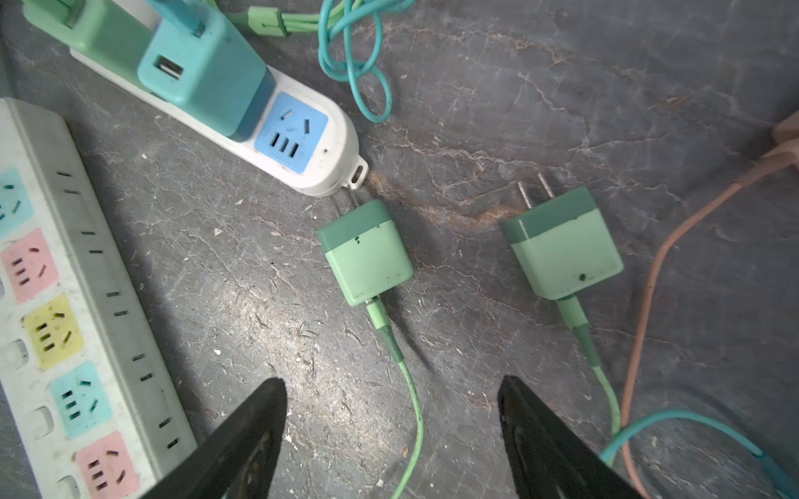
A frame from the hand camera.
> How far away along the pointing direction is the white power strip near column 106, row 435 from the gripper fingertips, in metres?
0.038 metres.
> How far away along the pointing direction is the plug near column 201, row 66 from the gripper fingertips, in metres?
0.070 metres.
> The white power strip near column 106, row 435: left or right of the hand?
Left.
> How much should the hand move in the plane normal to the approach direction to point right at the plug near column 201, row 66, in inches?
3.0 inches left and 3.7 inches up.
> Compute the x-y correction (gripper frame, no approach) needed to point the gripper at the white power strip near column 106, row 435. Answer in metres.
0.166 metres left and 0.083 metres down.
